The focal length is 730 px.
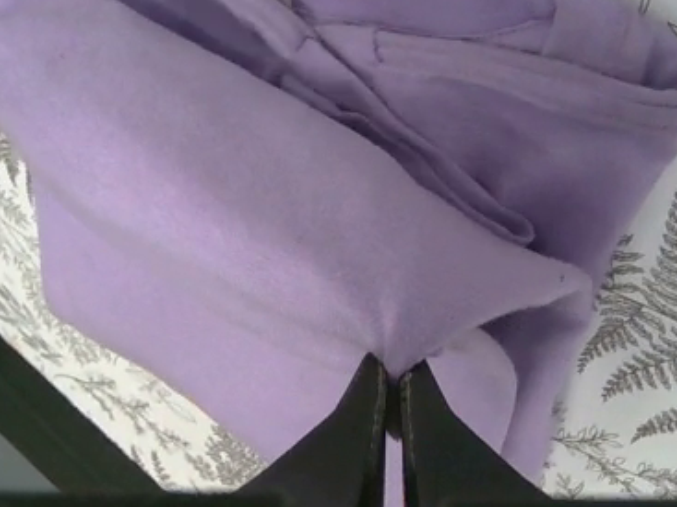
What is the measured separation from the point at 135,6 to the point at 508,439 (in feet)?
0.643

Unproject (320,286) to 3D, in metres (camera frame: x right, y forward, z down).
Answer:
(-0.003, 0.149, 0.007)

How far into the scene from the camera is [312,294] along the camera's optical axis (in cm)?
14.9

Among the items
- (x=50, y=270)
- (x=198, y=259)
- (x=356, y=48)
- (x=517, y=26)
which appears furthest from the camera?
(x=50, y=270)

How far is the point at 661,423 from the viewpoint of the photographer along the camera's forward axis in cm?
22.6

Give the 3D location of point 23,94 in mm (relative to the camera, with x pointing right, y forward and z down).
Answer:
(-85, 205, -43)

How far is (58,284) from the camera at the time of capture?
0.320 m

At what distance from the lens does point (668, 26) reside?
17.4 cm

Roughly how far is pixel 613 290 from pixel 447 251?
87mm

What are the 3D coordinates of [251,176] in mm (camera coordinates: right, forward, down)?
(-19, 169, -18)

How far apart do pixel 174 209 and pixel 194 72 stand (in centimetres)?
4.6

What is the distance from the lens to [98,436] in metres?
0.471

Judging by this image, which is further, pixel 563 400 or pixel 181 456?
pixel 181 456

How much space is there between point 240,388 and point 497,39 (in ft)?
0.517

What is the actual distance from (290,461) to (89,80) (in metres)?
0.143

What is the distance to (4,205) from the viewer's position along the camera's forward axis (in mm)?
401

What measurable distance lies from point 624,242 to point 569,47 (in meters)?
0.061

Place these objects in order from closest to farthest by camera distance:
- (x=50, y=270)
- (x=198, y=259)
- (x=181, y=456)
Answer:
(x=198, y=259) → (x=50, y=270) → (x=181, y=456)

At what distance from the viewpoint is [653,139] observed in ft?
0.572

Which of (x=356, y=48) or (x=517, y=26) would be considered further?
(x=356, y=48)

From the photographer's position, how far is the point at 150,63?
0.653ft

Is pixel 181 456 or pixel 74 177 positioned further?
pixel 181 456

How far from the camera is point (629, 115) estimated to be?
0.572 feet
